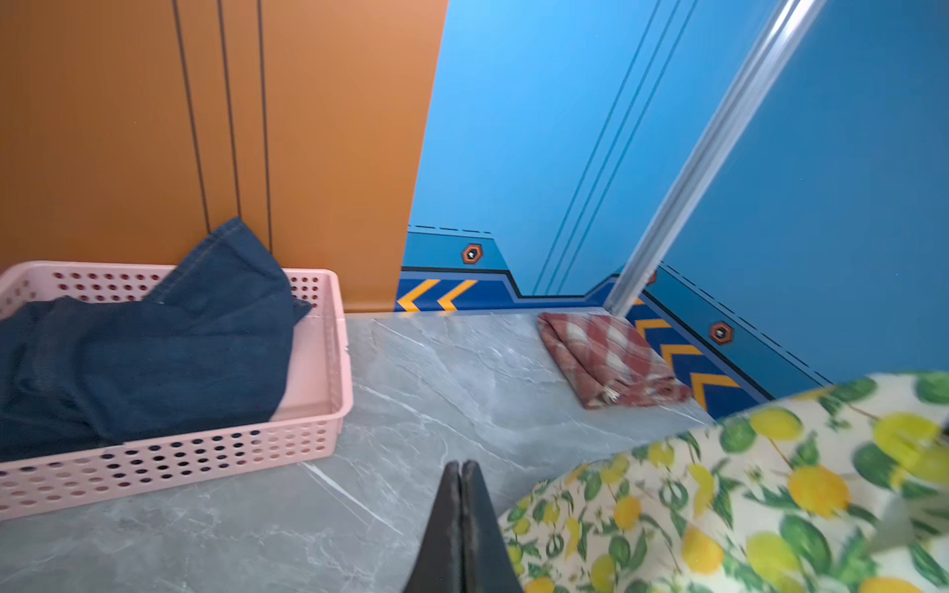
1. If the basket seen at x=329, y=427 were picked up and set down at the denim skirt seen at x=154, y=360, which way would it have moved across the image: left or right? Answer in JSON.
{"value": "left"}
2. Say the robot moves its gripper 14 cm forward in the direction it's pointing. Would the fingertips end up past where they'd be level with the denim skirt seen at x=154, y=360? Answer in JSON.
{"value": false}
